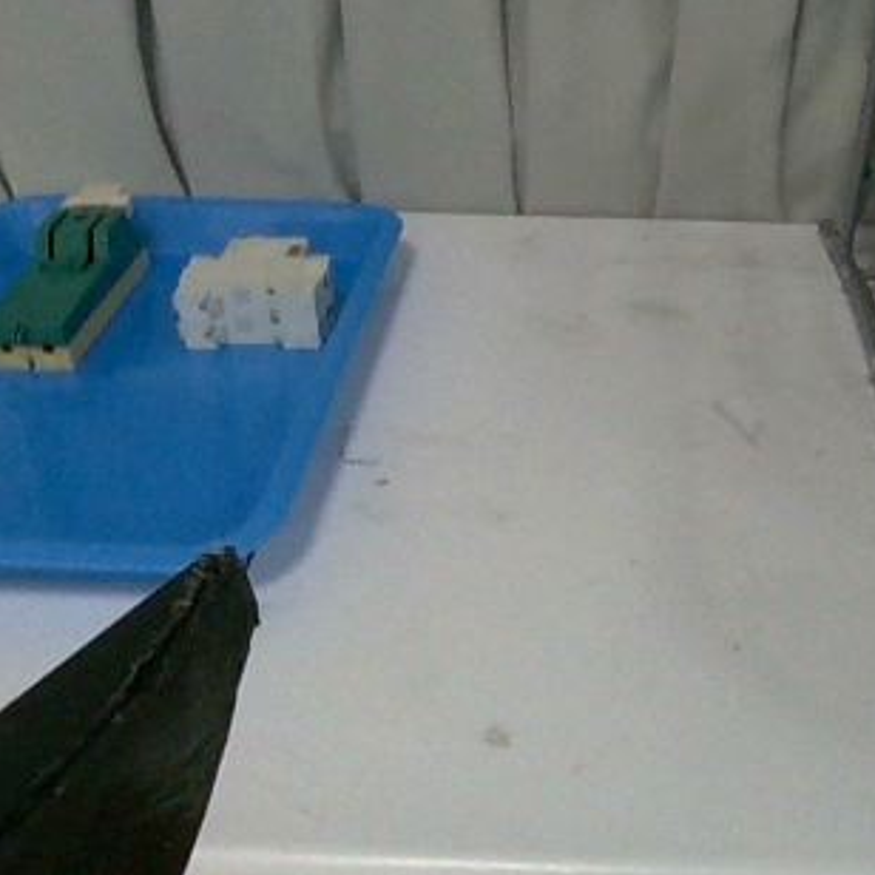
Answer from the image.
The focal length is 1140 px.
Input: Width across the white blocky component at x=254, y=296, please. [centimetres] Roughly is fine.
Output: 8cm
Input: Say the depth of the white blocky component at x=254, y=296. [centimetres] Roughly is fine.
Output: 59cm
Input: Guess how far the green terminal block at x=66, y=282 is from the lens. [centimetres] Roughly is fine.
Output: 61cm
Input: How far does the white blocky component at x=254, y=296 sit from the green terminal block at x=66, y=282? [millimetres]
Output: 110mm
